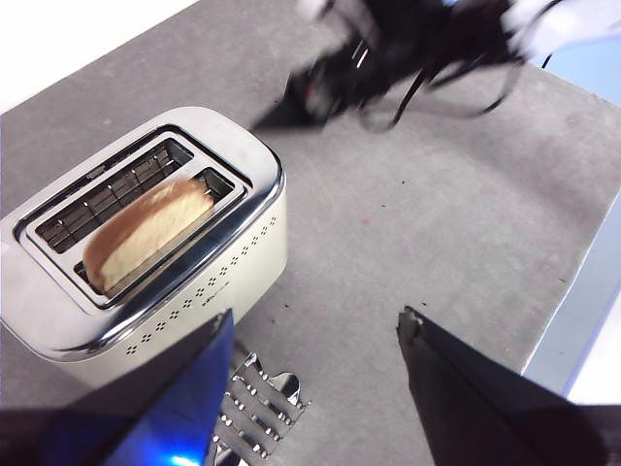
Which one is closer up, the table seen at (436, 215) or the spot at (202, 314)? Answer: The spot at (202, 314).
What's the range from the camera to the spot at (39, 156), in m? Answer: Roughly 0.615 m.
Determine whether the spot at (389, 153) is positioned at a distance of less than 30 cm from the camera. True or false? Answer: False.
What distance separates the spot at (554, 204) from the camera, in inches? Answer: Roughly 24.4 in.
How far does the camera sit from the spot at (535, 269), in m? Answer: Roughly 0.565 m.
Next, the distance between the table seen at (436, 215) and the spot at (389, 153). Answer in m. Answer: Roughly 0.124 m.
